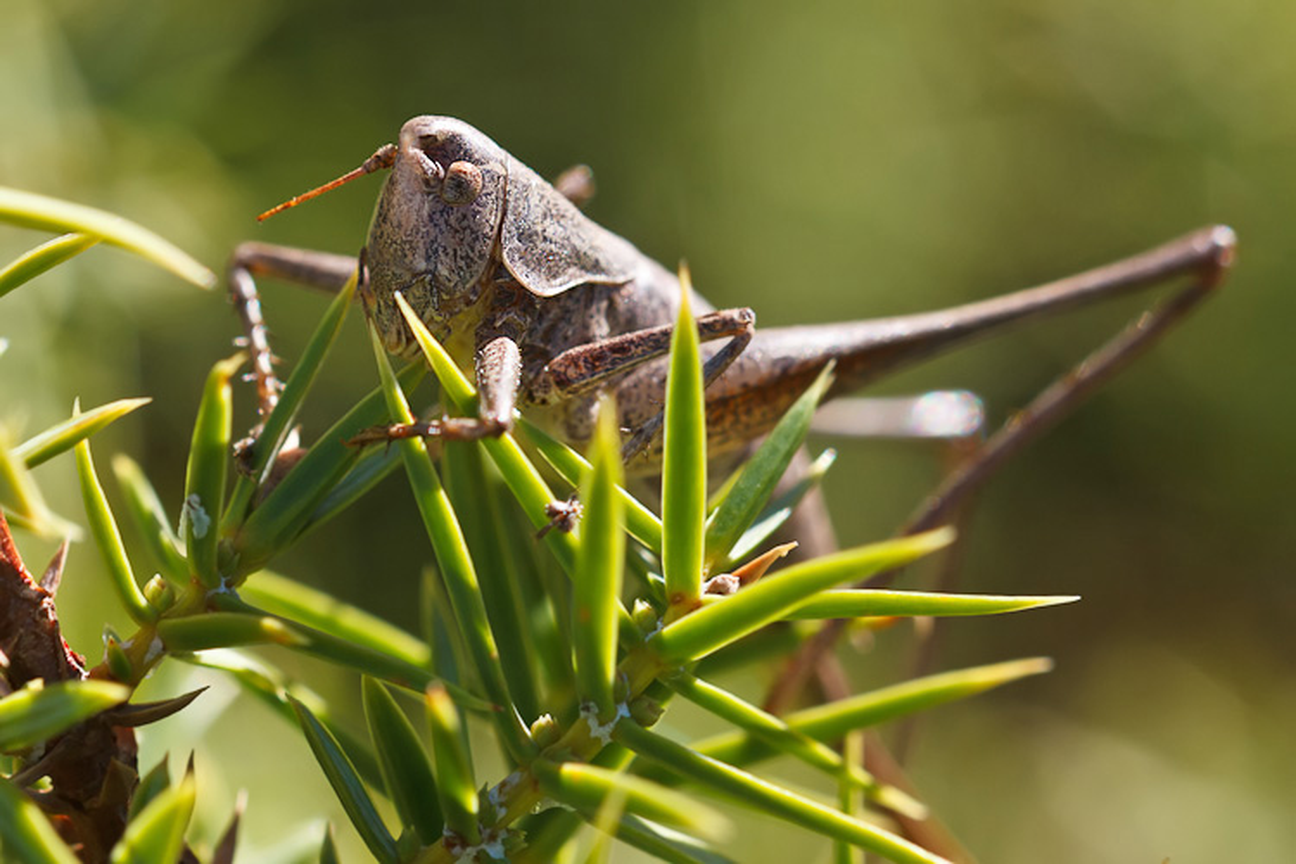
Operator: Find the depth of the green needle leaf at (453,564).
Robot: 4.1 centimetres
